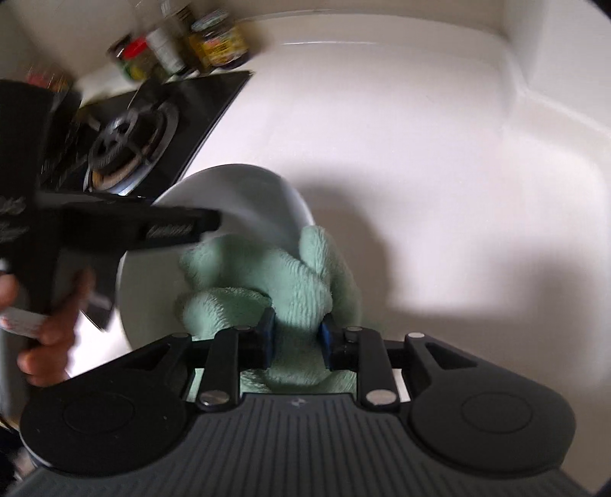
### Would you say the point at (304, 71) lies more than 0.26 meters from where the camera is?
yes

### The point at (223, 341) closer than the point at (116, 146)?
yes

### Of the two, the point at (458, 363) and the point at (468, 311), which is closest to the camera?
point at (458, 363)

